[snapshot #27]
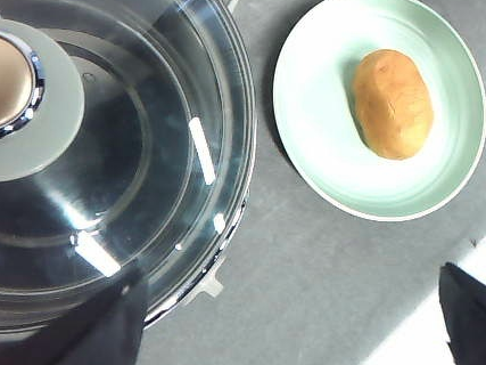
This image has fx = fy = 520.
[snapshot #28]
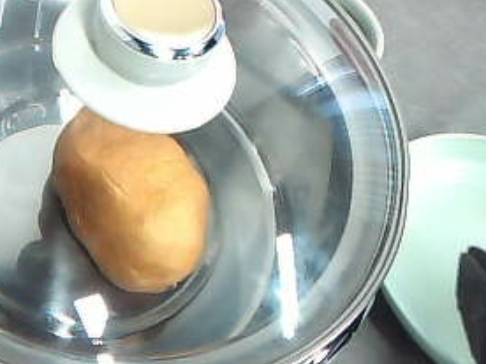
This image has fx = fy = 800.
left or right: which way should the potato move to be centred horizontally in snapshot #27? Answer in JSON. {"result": "left"}
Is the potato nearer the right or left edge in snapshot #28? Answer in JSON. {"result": "left"}
